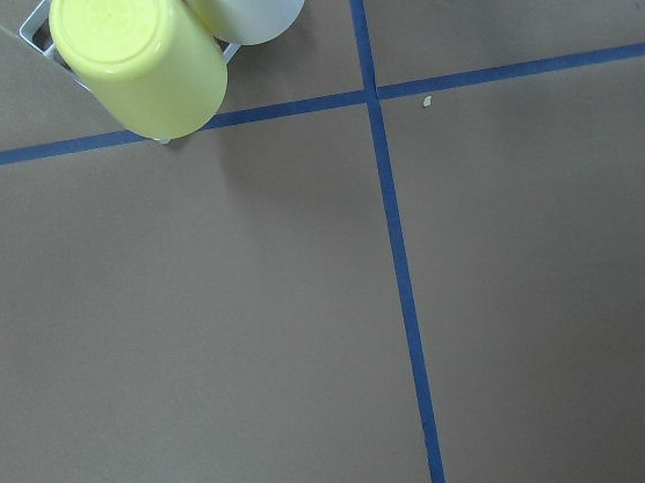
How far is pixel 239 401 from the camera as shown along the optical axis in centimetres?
39.6

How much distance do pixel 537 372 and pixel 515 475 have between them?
0.077 meters

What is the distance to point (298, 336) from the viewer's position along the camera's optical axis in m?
0.396

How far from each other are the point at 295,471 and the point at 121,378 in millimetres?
145

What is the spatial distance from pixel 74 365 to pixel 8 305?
67mm

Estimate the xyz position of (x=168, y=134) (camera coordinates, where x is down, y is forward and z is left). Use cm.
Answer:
(-6.2, 31.9, 8.9)

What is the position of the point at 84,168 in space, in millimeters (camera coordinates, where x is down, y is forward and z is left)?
(-54, 407, 176)

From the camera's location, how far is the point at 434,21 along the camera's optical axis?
400mm

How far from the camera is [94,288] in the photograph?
40.4 centimetres

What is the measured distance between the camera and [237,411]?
1.298ft

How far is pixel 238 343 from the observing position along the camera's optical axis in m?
0.397

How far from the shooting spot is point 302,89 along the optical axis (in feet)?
1.320

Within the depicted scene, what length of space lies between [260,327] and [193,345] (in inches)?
2.02

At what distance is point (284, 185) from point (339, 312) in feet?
0.333

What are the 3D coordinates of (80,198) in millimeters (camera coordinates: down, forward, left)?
(-32, 407, 179)

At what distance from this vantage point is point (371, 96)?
1.311 ft

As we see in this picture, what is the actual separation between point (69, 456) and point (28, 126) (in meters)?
0.247

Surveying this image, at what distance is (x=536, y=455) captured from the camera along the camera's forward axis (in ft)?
1.262
